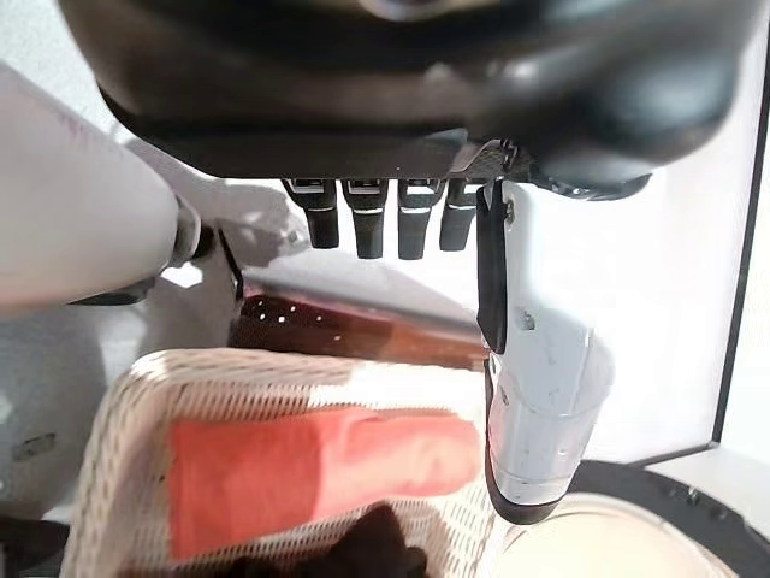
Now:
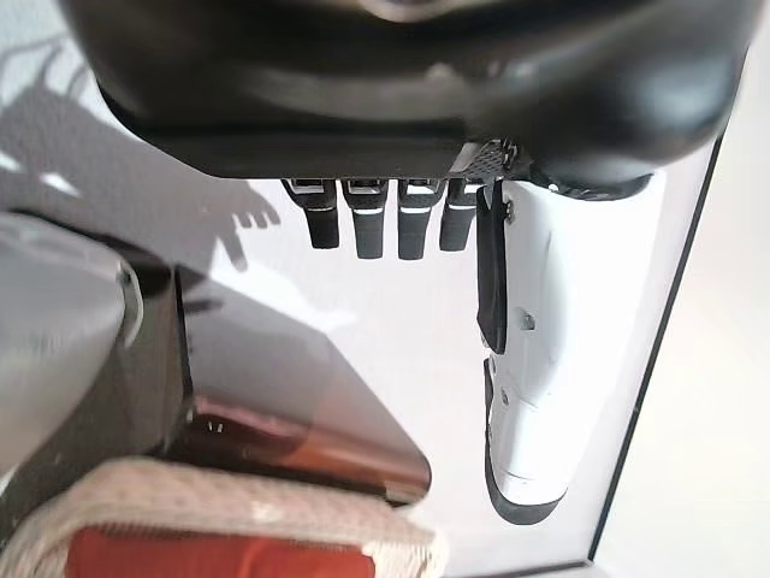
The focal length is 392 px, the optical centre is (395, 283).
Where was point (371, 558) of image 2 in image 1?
[472, 427]
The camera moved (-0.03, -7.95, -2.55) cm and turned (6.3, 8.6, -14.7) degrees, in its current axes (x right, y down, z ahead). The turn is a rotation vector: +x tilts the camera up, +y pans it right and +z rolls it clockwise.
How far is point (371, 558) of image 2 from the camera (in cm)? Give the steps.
Same point in image 1: (472, 427)
Lens distortion: small
Without the rotation = (472, 427) rotated by (-6.3, -8.6, 14.7) degrees = (369, 484)
Parallax in y = 484 - 558 = -74 px
Pixels from centre = 484 - 283 = 201 px
Depth = (focal length * move down - pixels from centre * move ahead) / parallax = (392 * (-7.95) - 201 * (-2.55)) / (-74) = (-3116.4 - (-512.55)) / (-74) = -2603.85 / (-74) = 35.2 cm
